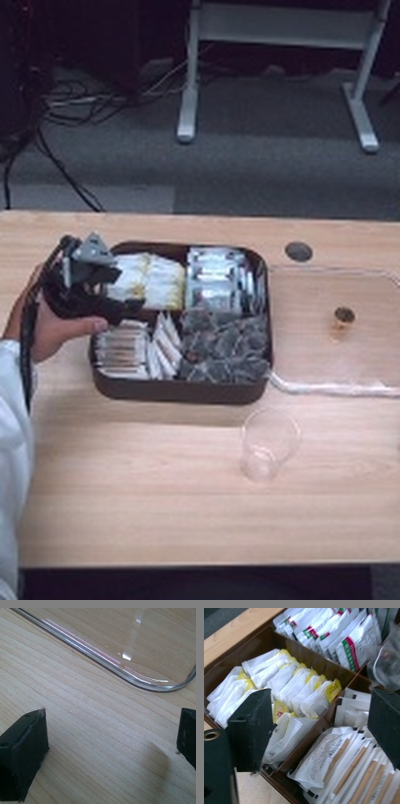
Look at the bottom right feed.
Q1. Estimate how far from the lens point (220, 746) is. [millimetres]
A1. 66 millimetres

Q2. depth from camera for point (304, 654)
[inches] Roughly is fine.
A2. 8 inches

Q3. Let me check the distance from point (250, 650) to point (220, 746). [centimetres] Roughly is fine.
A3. 17 centimetres

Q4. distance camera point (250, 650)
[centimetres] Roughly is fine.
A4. 22 centimetres

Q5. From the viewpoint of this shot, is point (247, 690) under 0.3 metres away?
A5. yes

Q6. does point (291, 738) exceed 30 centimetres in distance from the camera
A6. no

